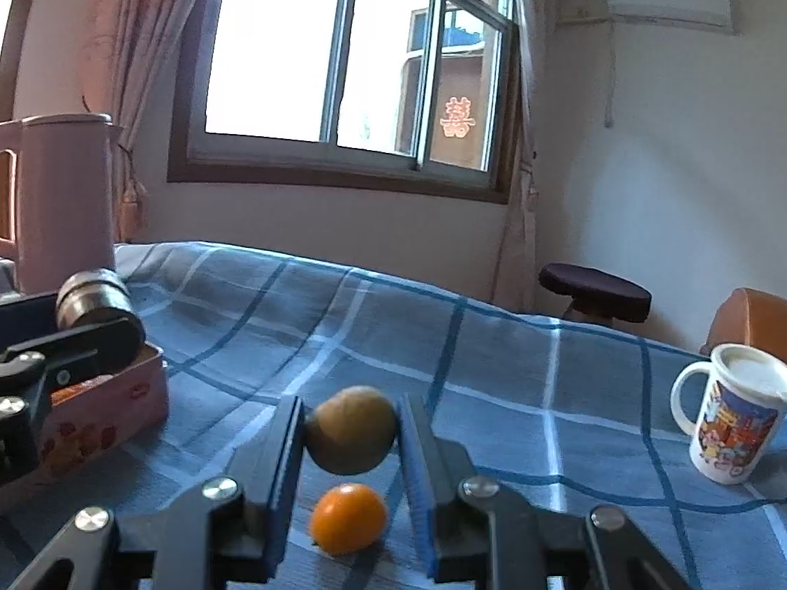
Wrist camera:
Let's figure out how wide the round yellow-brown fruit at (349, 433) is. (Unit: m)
0.026

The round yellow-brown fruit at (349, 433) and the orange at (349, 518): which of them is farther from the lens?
orange

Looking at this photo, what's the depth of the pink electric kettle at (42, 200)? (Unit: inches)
15.3

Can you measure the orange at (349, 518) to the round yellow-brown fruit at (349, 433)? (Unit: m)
0.104

